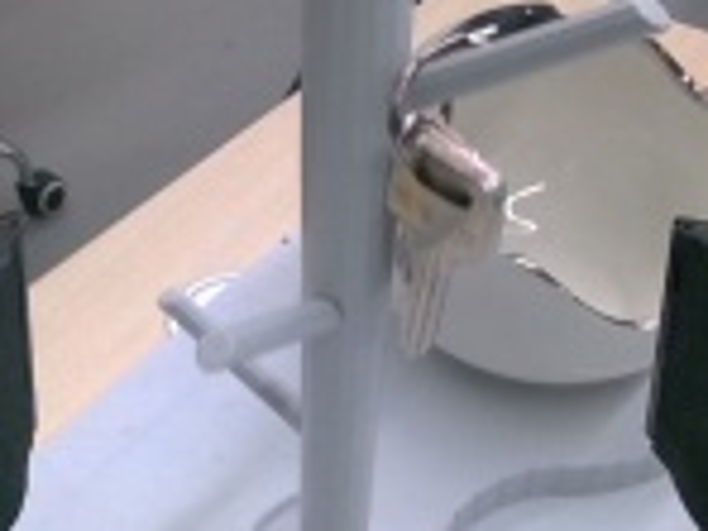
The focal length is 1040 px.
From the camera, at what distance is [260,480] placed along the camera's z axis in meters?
0.354

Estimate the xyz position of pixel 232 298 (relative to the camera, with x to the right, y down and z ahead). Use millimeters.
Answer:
(-50, 13, 418)

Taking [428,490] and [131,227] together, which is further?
[131,227]

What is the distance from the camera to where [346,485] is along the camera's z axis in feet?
0.902

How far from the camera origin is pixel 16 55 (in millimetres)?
1725

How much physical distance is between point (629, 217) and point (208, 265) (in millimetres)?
176

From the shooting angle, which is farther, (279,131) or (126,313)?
(279,131)

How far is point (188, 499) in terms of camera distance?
34.7 centimetres

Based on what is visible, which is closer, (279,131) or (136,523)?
(136,523)

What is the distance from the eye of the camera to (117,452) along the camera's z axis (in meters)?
0.359

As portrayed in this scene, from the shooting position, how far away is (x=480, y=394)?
37.0 cm

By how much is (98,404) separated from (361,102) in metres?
0.223

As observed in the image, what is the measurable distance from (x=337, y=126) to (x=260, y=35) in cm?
166.0

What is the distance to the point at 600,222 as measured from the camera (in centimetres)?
39.7

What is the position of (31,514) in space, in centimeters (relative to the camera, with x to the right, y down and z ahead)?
(-10.8, 8.3, 33.8)

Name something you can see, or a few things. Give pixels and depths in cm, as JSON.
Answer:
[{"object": "silver key", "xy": [428, 227], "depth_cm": 19.9}]

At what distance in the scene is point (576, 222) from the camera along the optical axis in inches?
15.72

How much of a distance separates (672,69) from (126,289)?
234 millimetres
